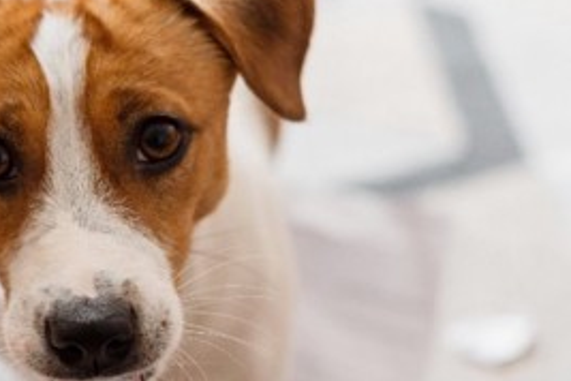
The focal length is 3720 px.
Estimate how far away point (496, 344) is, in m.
1.314
